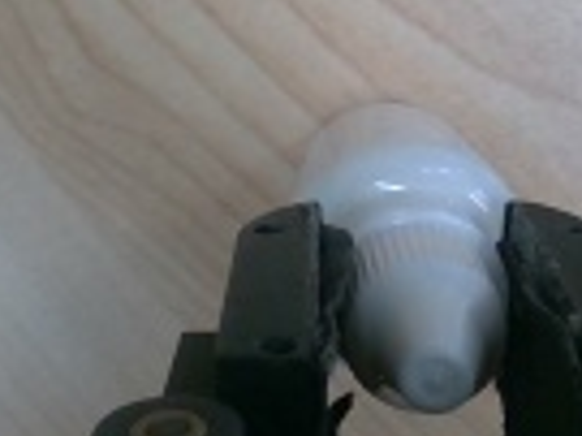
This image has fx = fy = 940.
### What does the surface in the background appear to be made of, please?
It appears to be made of light-coloured wood, or something with a wood-grain finish.

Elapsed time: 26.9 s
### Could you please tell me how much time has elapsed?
The elapsed time is 26.9 seconds.

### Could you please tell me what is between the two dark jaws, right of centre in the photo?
It is a small white bottle with a ridged, tapered cap.

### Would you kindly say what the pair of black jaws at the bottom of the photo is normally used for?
Gripping and holding objects

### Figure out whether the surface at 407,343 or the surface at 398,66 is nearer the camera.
surface at 407,343

